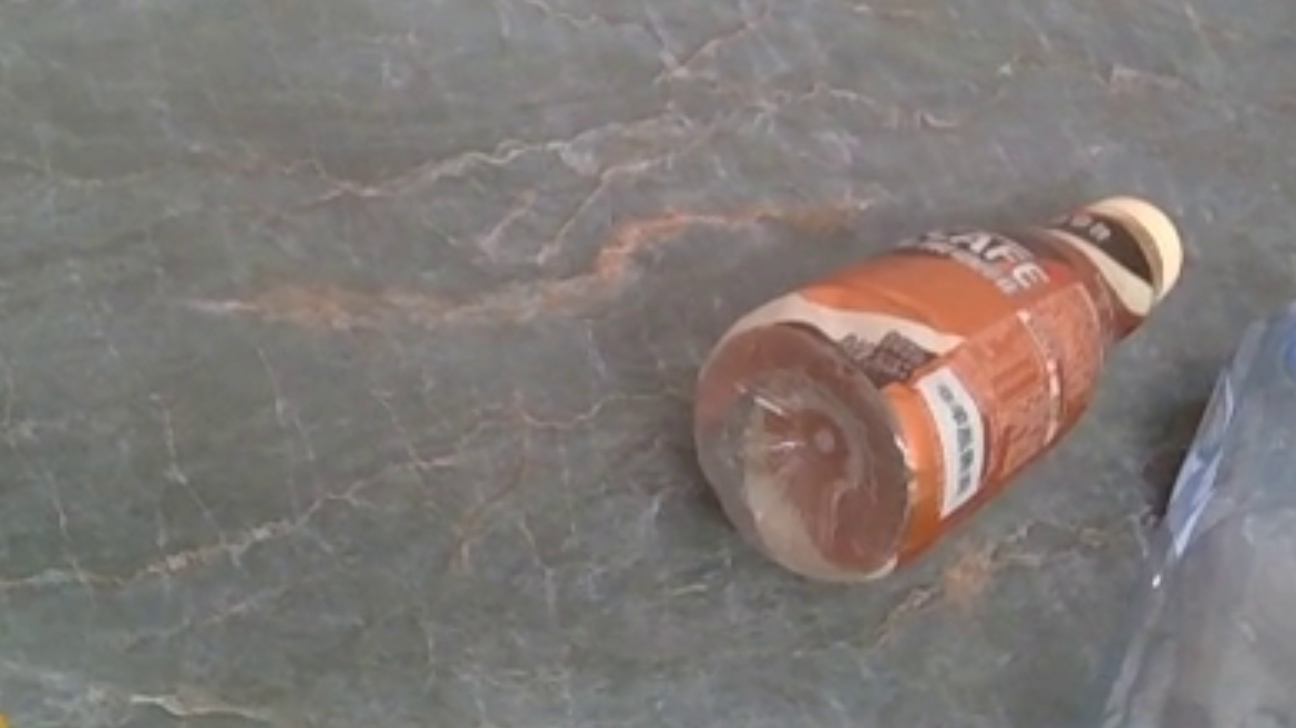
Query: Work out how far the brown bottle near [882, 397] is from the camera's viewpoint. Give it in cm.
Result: approx. 24.3 cm
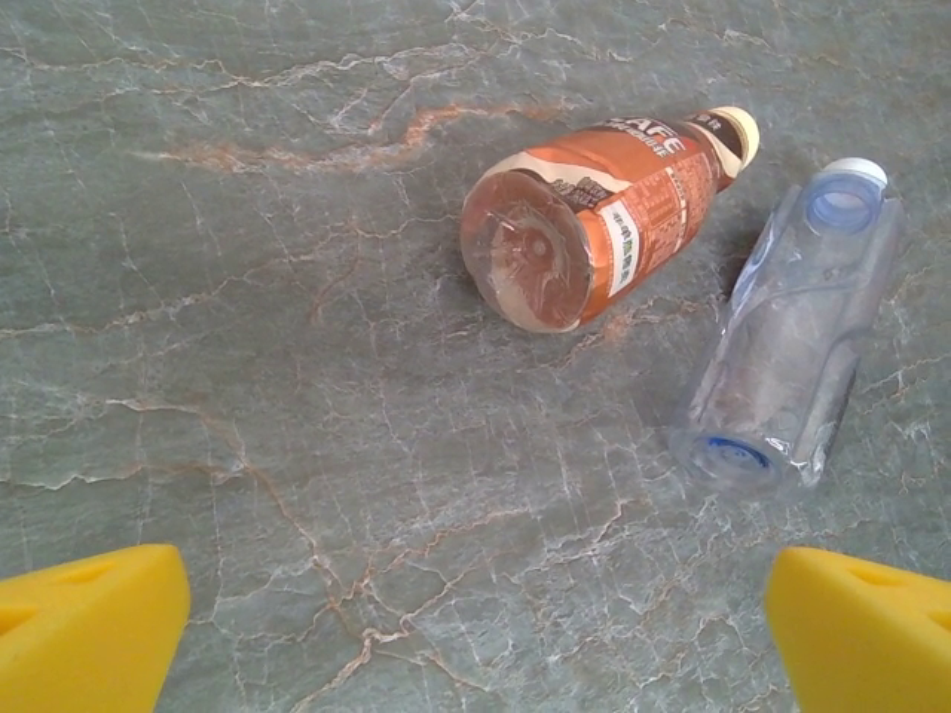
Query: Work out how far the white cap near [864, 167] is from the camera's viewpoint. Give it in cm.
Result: approx. 27.6 cm
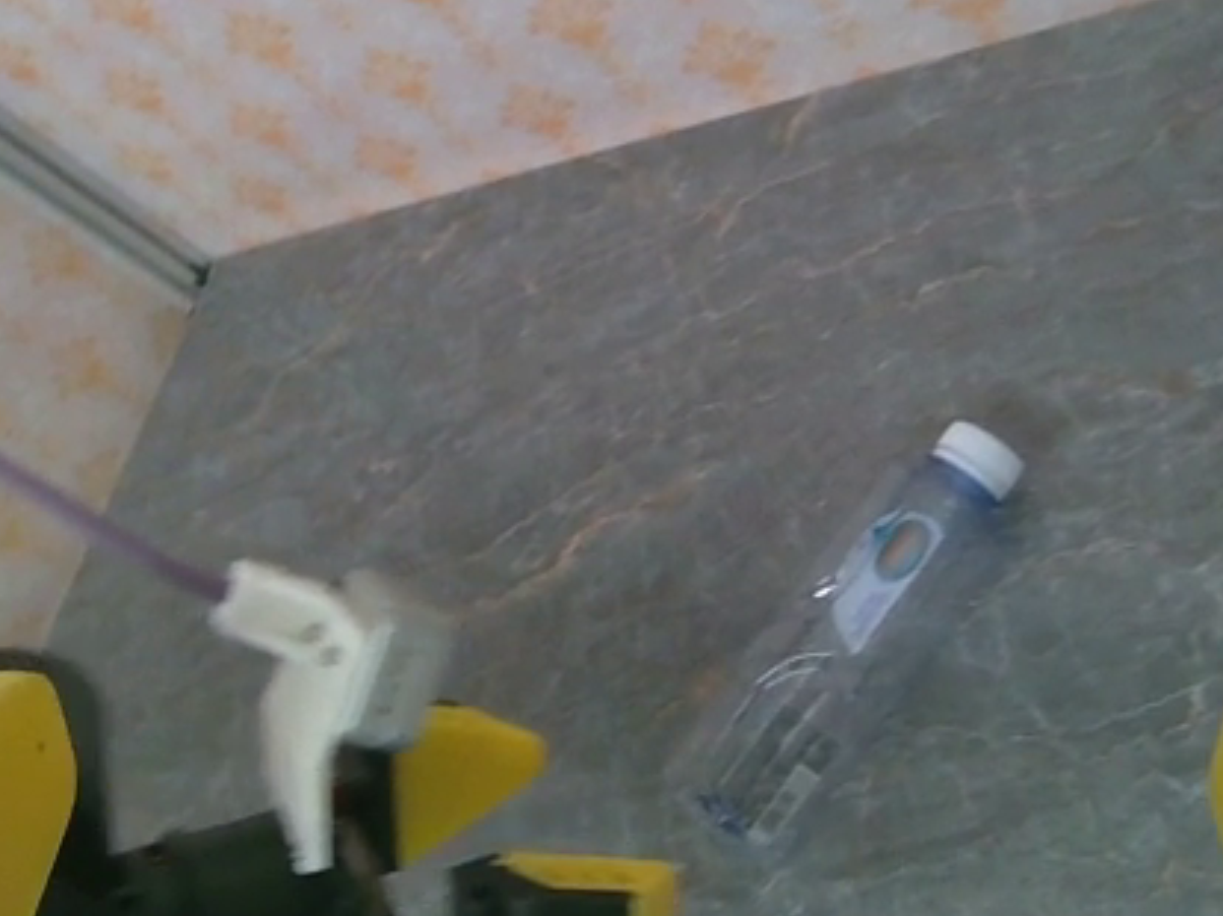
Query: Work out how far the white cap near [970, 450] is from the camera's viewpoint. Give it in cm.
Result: approx. 44.1 cm
